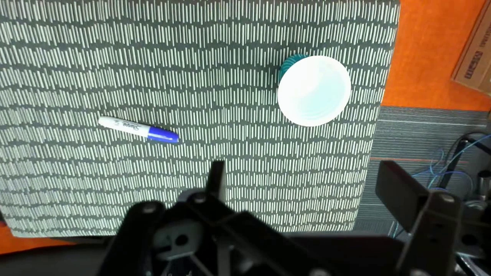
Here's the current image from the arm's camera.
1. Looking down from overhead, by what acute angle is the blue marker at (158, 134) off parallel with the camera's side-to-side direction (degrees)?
20
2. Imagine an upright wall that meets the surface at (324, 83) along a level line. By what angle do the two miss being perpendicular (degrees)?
3
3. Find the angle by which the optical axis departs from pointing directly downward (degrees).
27
